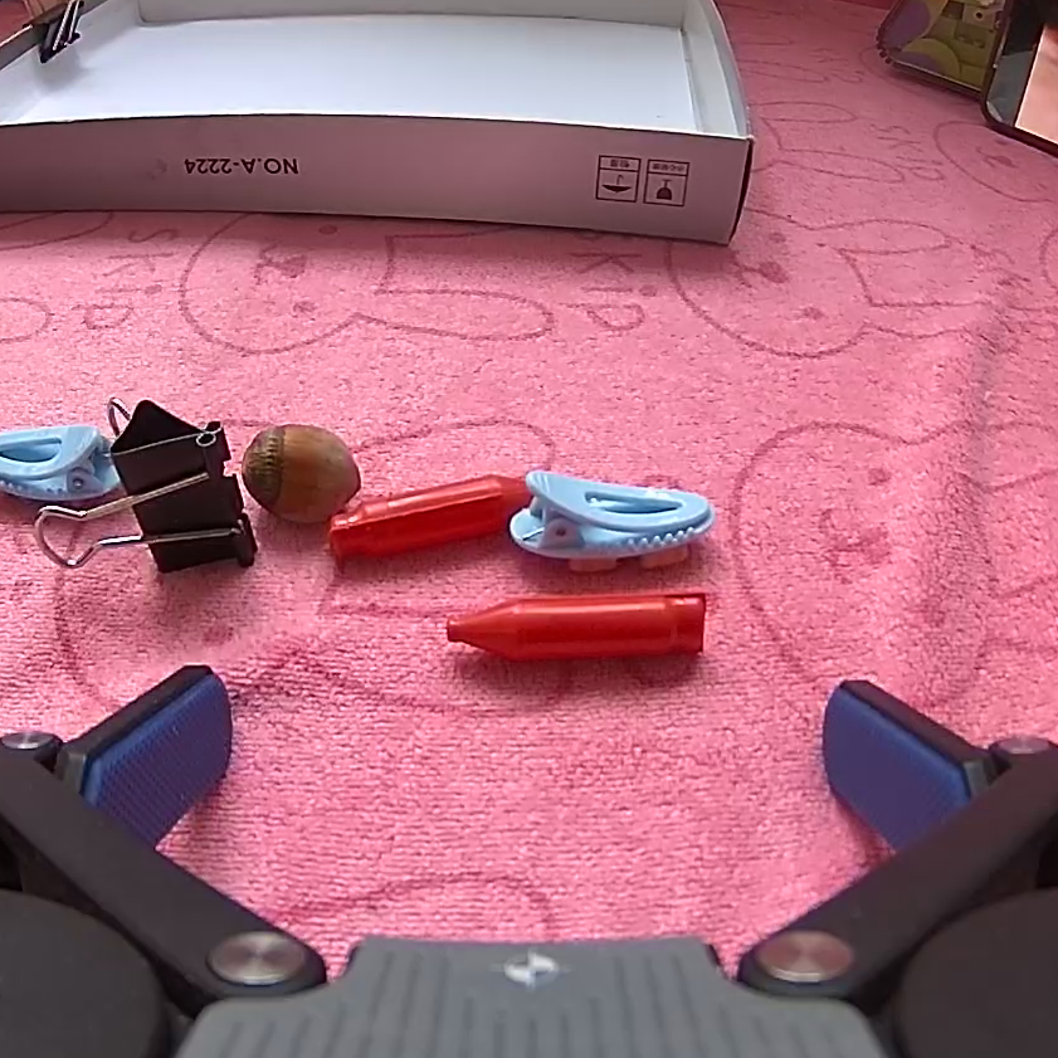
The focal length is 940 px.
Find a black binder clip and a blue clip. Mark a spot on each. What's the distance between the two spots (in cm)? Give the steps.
Black binder clip: at (185, 505), depth ≈ 17.0 cm
Blue clip: at (578, 521), depth ≈ 17.6 cm
Offset across the image ≈ 7.4 cm
Depth offset = 17.6 - 17.0 = 0.6 cm
Distance = √(offset across the image² + depth offset²) = √(7.4² + 0.6²) = 7.4 cm
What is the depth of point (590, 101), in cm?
35.6
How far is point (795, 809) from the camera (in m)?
0.147
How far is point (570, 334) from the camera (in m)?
0.242
